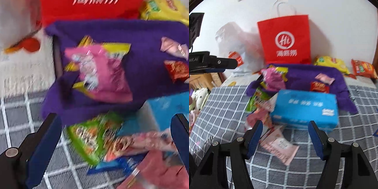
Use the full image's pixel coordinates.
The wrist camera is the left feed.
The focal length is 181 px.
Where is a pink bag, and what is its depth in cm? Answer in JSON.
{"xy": [101, 75], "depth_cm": 26.5}
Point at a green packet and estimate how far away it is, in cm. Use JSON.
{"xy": [90, 138], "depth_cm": 23.5}
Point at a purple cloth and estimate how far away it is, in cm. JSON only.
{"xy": [142, 46], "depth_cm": 41.0}
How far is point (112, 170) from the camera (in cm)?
23.6
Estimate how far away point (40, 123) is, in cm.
25.3
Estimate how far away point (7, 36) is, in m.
0.313
